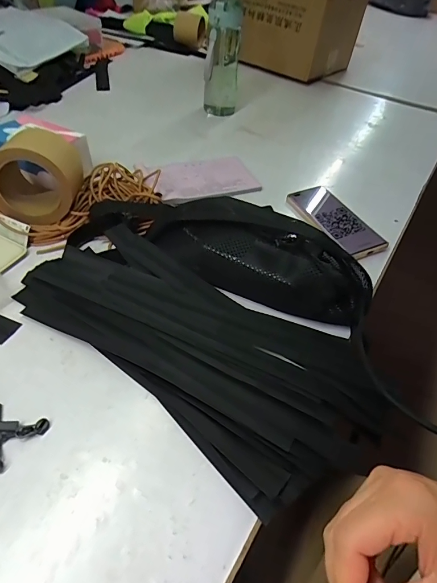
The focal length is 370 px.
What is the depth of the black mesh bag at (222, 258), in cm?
47.8
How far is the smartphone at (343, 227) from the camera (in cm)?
57.9
